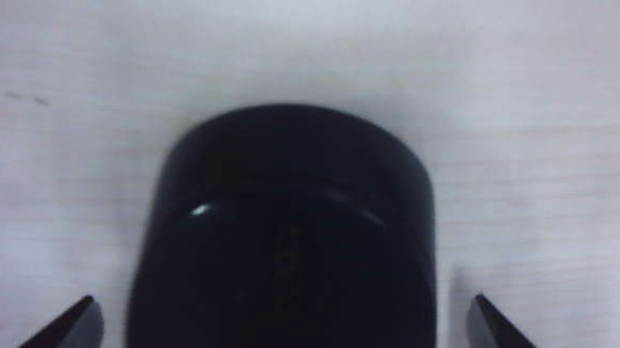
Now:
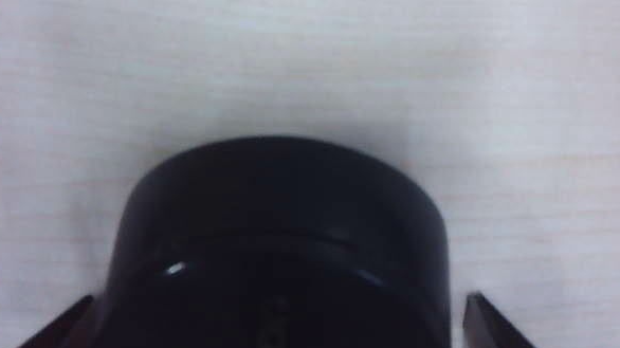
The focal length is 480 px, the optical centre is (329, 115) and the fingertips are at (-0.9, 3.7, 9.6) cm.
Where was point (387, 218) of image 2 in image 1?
[382, 170]
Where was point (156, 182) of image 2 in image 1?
[188, 143]
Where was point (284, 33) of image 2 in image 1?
[295, 22]
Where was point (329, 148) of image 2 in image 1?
[333, 114]
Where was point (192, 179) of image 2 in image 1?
[221, 137]
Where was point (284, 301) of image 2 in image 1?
[296, 231]
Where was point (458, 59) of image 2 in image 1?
[444, 45]
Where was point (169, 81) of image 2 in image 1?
[199, 64]
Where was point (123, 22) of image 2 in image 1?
[161, 15]
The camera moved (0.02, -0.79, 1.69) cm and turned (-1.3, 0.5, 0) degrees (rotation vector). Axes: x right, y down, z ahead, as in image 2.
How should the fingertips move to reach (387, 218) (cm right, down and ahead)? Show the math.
Match in image 1: (382, 170)
Lens distortion: small
With the camera's turn undone = (382, 170) rotated by (1.3, -0.5, 0) degrees = (378, 159)
Parallax in y = 159 - 218 = -59 px
Pixels from centre = 159 - 115 = 44 px
Depth = (focal length × move down - pixels from centre × move ahead) / parallax = (480 × (-0.79) - 44 × 1.69) / (-59) = (-379.2 - 74.36) / (-59) = -453.56 / (-59) = 7.7 cm
Right of the camera = (x - centre x) × depth / focal length = (387 - 329) × 7.7 / 480 = 0.9 cm
Down from the camera = (y - centre y) × depth / focal length = (218 - 115) × 7.7 / 480 = 1.7 cm
Offset = (right, down, depth) - fingertips = (0.9, 1.7, 7.7) - (-0.9, 3.7, 9.6) = (1.8, -2.0, -1.9) cm
If I closed now, would that point be between the fingertips? no
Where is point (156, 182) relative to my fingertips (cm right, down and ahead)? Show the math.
Match in image 1: (188, 143)
Lens distortion: small
With the camera's turn undone = (188, 143) rotated by (1.3, -0.5, 0) degrees = (184, 132)
Parallax in y = 132 - 182 = -50 px
Pixels from centre = 132 - 115 = 17 px
Depth = (focal length × move down - pixels from centre × move ahead) / parallax = (480 × (-0.79) - 17 × 1.69) / (-50) = (-379.2 - 28.73) / (-50) = -407.93 / (-50) = 8.2 cm
Right of the camera = (x - centre x) × depth / focal length = (156 - 329) × 8.2 / 480 = -3.0 cm
Down from the camera = (y - centre y) × depth / focal length = (182 - 115) × 8.2 / 480 = 1.1 cm
Offset = (right, down, depth) - fingertips = (-3.0, 1.1, 8.2) - (-0.9, 3.7, 9.6) = (-2.1, -2.6, -1.4) cm
If I closed now, would that point be between the fingertips? no
